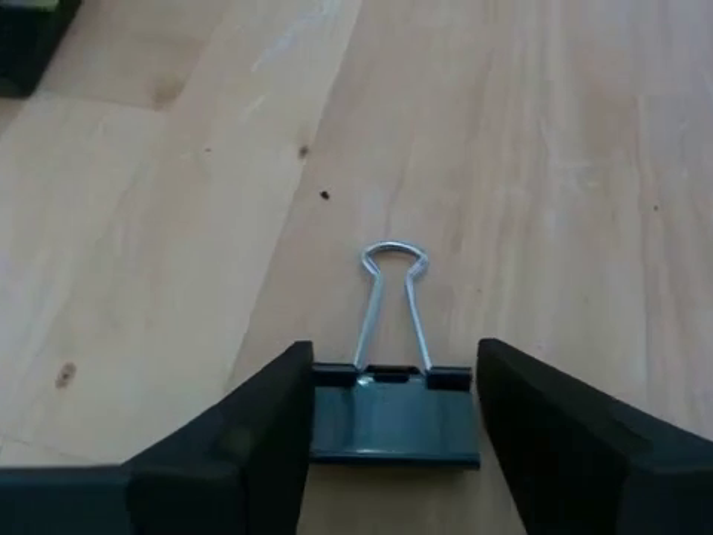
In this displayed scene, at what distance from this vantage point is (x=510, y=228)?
102 millimetres

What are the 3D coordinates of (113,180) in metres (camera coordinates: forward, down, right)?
(0.108, -0.020, -0.055)

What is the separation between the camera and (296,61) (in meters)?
0.119

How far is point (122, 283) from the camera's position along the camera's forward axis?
0.098m

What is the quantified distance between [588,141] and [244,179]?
7.8cm

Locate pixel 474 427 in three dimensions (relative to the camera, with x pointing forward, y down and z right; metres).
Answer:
(0.087, 0.029, 0.021)

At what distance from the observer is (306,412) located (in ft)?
0.289

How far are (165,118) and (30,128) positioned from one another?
0.033 meters

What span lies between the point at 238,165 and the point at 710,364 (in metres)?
0.103

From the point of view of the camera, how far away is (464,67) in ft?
0.388

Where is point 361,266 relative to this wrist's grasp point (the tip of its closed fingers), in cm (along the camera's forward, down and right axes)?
(-1.3, -2.0, -0.7)

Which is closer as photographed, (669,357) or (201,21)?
(669,357)

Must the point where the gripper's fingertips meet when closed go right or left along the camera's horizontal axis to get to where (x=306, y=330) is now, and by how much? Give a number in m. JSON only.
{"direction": "left", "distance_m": 0.018}

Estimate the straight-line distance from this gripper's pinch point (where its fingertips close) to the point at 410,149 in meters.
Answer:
0.047

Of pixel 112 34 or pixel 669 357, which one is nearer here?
pixel 669 357

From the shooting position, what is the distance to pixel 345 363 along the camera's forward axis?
0.299ft

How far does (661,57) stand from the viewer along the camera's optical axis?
119 millimetres

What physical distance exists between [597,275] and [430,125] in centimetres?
4.9

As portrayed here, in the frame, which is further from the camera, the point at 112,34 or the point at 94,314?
the point at 112,34

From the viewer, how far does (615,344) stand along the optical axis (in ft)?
0.305

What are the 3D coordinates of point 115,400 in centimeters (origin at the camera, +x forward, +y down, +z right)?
(9.0, 2.5, -4.6)

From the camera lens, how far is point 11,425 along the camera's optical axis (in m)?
0.089

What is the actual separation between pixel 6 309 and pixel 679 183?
0.146 metres

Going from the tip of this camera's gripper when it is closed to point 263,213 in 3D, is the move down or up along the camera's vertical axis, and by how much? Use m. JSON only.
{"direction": "up", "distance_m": 0.032}

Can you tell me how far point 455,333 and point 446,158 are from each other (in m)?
0.040
